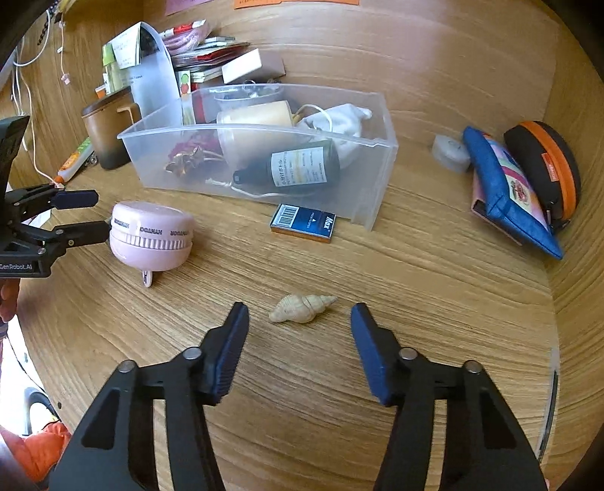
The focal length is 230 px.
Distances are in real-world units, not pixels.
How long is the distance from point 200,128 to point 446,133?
1.128 ft

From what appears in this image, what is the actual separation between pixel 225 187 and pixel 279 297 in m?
0.11

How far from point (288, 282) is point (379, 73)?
0.33 m

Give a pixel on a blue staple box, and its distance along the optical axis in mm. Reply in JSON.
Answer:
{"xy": [302, 227], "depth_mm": 176}

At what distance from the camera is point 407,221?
0.634ft

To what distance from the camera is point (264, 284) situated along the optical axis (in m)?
0.15

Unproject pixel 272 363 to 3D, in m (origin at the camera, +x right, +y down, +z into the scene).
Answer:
(-0.015, 0.063, 0.120)

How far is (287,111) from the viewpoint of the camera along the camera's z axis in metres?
0.18

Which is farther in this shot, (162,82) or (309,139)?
(162,82)

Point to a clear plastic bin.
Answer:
[378, 181]

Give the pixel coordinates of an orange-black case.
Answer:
(544,166)

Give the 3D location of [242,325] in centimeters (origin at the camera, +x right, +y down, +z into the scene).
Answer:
(-2.6, 3.4, 10.1)

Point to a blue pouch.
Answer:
[510,189]

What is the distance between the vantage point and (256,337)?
0.425ft

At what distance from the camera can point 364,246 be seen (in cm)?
17.4

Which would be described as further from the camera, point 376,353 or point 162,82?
point 162,82

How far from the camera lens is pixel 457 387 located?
56 mm

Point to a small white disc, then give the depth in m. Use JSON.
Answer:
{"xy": [449, 151], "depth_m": 0.252}

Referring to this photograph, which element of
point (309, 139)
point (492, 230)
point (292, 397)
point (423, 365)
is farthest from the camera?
point (492, 230)

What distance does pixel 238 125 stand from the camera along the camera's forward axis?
0.465 feet

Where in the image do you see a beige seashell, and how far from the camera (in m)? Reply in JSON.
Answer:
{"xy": [302, 308], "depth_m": 0.129}

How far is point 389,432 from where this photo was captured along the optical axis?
0.09 meters

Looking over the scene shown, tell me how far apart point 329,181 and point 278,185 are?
42 mm
